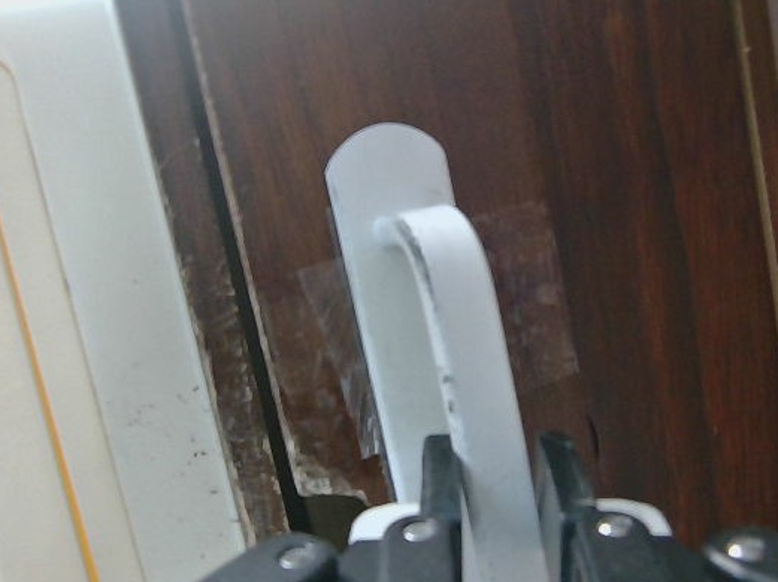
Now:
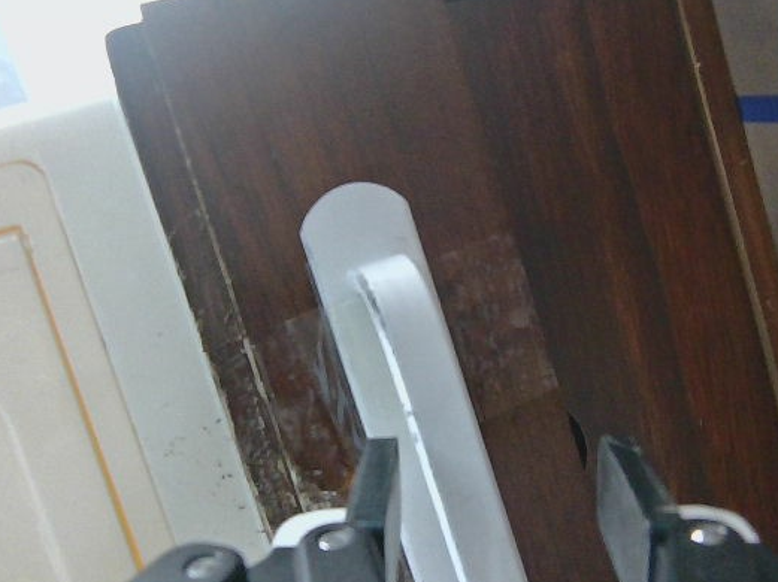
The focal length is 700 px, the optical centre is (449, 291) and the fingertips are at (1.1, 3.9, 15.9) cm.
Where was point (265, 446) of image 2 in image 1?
[250, 422]
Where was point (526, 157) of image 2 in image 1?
[566, 123]
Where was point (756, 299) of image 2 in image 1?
out of view
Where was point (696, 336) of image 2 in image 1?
[719, 339]
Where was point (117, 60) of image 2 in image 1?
out of view
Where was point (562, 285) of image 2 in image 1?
[589, 268]
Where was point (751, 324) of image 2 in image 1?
[774, 331]
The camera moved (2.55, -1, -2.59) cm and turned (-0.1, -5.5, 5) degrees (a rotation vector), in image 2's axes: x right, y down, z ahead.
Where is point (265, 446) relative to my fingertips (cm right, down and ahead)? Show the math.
Same point in image 1: (250, 422)
Lens distortion: small
With the camera's turn undone = (250, 422) rotated by (0.1, 5.5, -5) degrees = (333, 432)
Disparity in x = 333 − 265 = 68 px
Pixels from centre = 333 − 449 = -116 px
Depth = (focal length × move right − pixels from centre × move ahead) / disparity = (700 × 2.55 − (-116) × (-2.59)) / 68 = (1785 − 300.44) / 68 = 1484.56 / 68 = 21.8 cm
Right of the camera = (x − centre x) × depth / focal length = (265 − 449) × 21.8 / 700 = -5.7 cm
Down from the camera = (y − centre y) × depth / focal length = (446 − 291) × 21.8 / 700 = 4.8 cm
From the fingertips = (right, down, depth) − fingertips = (-5.7, 4.8, 21.8) − (1.1, 3.9, 15.9) = (-6.8, 0.9, 5.9) cm
Would closing now pinch that exact spot? no
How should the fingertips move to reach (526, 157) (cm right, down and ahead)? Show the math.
Same point in image 1: (566, 123)
Lens distortion: small
With the camera's turn undone = (566, 123) rotated by (0.1, 5.5, -5) degrees = (621, 106)
Disparity in x = 621 − 526 = 95 px
Pixels from centre = 621 − 449 = 172 px
Depth = (focal length × move right − pixels from centre × move ahead) / disparity = (700 × 2.55 − 172 × (-2.59)) / 95 = (1785 − (-445.48)) / 95 = 2230.48 / 95 = 23.5 cm
Right of the camera = (x − centre x) × depth / focal length = (526 − 449) × 23.5 / 700 = 2.6 cm
Down from the camera = (y − centre y) × depth / focal length = (157 − 291) × 23.5 / 700 = -4.5 cm
From the fingertips = (right, down, depth) − fingertips = (2.6, -4.5, 23.5) − (1.1, 3.9, 15.9) = (1.5, -8.4, 7.6) cm
Would closing now pinch that exact spot? no
